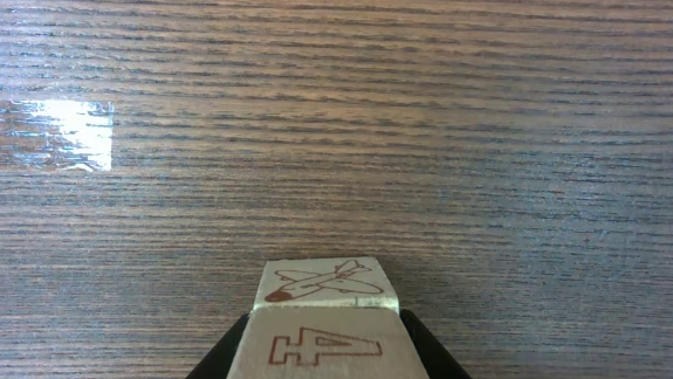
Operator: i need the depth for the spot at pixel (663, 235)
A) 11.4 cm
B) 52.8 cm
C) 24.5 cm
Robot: A
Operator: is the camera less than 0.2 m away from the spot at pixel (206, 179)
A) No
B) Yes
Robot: B
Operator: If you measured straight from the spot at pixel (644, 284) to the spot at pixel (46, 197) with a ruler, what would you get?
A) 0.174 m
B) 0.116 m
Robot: A
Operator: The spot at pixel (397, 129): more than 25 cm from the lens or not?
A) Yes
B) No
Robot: B
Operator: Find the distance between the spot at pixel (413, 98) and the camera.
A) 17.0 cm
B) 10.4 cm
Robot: B
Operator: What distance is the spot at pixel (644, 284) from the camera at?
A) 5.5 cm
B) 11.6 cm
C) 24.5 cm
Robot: B
